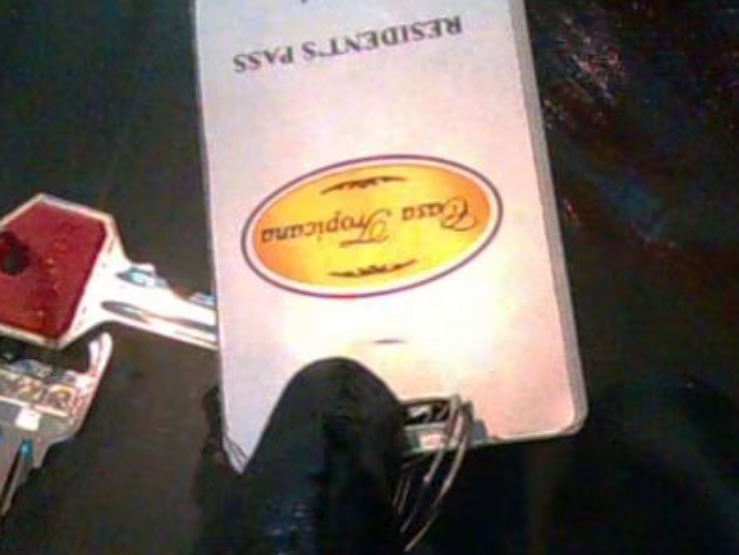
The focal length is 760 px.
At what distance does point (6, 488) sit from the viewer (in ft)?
0.40

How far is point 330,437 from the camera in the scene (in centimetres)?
8.7

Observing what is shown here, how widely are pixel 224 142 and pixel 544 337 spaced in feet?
0.20

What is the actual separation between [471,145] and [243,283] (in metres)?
0.04

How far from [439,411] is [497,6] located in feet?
0.22

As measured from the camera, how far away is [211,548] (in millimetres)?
65

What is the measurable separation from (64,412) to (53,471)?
15 millimetres

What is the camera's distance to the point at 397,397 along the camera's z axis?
0.11m

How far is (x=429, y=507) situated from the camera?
11.2cm

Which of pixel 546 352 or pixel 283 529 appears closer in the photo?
pixel 283 529

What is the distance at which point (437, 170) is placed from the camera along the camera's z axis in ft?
0.40

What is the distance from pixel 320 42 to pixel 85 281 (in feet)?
0.18

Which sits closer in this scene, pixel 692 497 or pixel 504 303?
pixel 692 497

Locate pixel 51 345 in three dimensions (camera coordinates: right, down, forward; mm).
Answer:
(-49, 11, 122)

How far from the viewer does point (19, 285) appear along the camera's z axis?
4.89 inches

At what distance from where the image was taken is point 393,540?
0.08 m

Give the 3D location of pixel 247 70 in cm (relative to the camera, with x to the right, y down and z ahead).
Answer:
(-2.1, -3.5, 13.4)

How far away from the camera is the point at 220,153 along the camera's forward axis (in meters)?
0.13

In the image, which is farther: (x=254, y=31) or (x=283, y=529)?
(x=254, y=31)

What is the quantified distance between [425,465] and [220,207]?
0.05 meters

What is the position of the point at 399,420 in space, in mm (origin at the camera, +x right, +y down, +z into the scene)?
(4, 21, 108)
